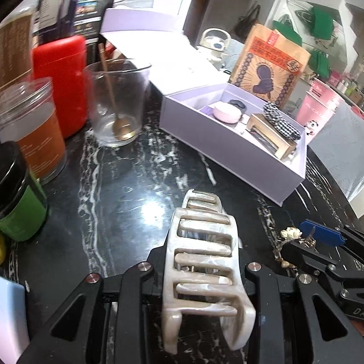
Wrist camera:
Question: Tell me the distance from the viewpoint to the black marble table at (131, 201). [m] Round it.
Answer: Approx. 0.18 m

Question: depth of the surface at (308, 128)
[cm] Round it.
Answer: Approx. 31 cm

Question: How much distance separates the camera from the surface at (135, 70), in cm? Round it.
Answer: Approx. 15 cm

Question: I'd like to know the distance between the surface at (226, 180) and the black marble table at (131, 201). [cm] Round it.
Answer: Approx. 12 cm

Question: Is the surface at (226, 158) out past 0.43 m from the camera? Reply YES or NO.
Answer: NO

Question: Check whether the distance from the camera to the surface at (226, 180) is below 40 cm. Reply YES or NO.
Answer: YES

